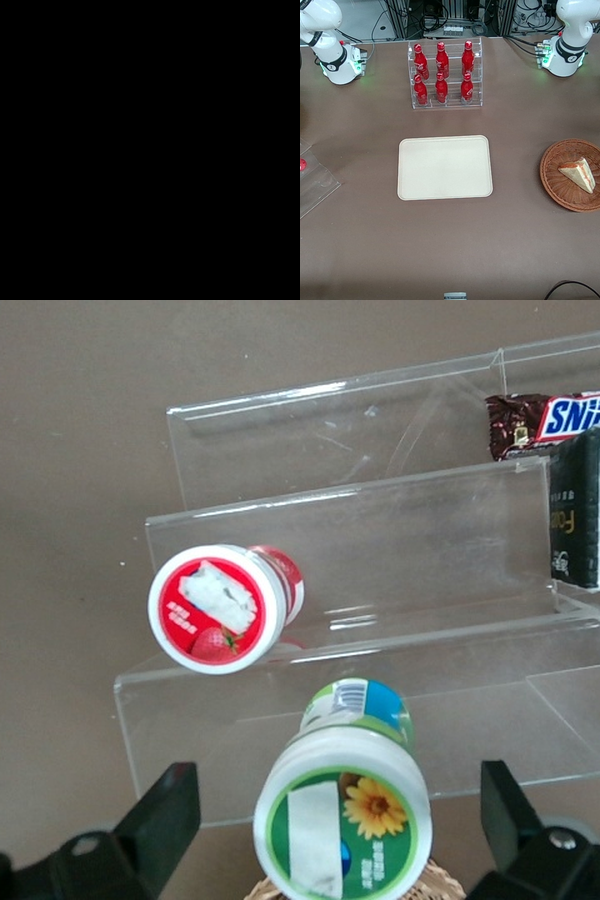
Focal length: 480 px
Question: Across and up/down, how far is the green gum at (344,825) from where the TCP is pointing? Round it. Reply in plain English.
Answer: 0 cm to the right and 1 cm down in the tool frame.

